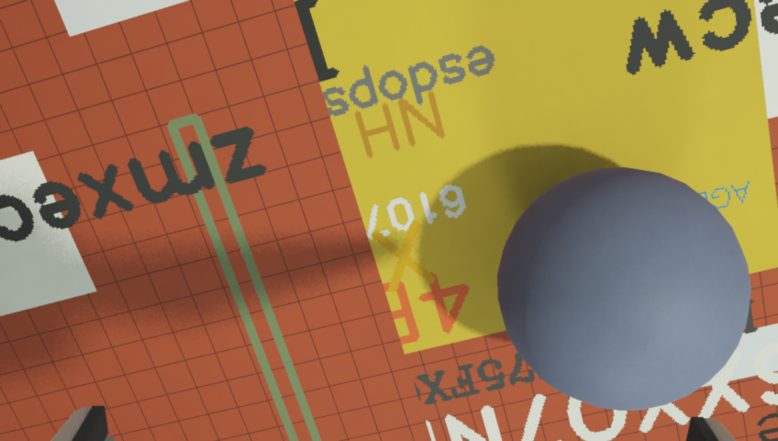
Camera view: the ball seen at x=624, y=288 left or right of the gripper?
From what I can see, right.

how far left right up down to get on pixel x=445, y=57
Translate 0.016 m to the right and 0.048 m up.

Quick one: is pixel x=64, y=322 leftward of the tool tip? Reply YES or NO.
YES

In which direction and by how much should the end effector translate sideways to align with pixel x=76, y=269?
Probably 0.105 m to the left.

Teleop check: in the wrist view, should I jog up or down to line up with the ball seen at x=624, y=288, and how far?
Approximately 0.005 m up.

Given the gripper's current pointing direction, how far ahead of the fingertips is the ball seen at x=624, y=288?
Close to 0.044 m.

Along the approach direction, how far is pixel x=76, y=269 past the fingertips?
About 0.113 m along the axis.

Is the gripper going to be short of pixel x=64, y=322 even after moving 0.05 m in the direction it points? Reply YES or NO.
YES

